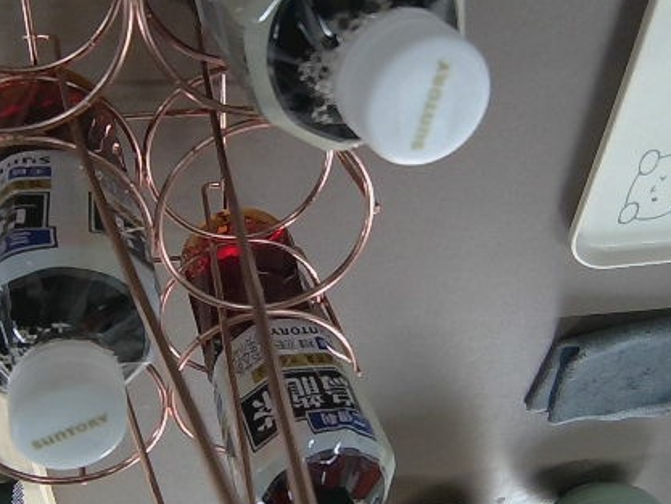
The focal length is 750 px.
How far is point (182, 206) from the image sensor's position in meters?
0.43

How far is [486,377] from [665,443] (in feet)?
0.80

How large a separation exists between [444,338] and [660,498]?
16.35 inches

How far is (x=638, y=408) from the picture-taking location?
2.165 ft

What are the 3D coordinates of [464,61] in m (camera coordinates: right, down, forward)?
(0.028, -0.041, 0.165)

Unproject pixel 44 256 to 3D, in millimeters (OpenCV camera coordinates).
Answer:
(-90, 1, 226)

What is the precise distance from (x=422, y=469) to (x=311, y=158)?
381 mm

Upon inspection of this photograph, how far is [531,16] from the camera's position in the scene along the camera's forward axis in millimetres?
392

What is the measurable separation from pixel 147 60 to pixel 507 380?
39.6cm

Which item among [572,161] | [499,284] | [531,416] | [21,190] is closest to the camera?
[21,190]

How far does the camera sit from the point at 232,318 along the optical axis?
0.34 metres

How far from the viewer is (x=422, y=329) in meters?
0.56

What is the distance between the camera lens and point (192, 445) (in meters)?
0.61

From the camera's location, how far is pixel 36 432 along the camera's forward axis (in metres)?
0.20

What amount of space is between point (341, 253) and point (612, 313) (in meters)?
0.23

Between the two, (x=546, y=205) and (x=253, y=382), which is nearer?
(x=253, y=382)

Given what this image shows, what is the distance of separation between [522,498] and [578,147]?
0.44 metres

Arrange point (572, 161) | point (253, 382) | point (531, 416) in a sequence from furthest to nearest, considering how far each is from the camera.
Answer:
point (531, 416) > point (572, 161) > point (253, 382)

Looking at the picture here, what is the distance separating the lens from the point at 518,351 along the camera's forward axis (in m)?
0.59

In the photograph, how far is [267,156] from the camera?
422mm

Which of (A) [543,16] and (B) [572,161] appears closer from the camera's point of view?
(A) [543,16]

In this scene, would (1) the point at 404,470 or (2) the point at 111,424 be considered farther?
(1) the point at 404,470

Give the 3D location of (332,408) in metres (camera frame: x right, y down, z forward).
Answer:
(-0.001, 0.060, 0.287)
